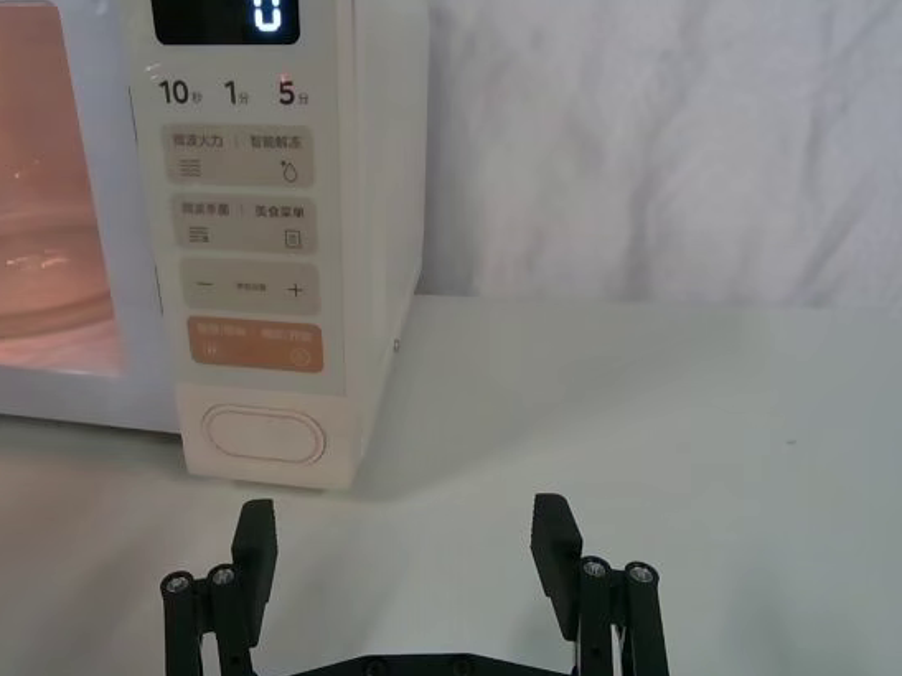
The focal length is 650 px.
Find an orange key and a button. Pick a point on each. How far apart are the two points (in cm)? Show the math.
Orange key: at (254, 345), depth: about 27.5 cm
Button: at (266, 434), depth: about 29.5 cm
Offset in the image plane: about 4.2 cm
Depth offset = 29.5 - 27.5 = 2.0 cm
Distance = sqrt(offset in the image plane^2 + depth offset^2) = sqrt(4.2^2 + 2.0^2) = 4.7 cm
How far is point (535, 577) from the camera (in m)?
0.273
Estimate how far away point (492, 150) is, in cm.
56.6
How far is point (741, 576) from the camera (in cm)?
27.4
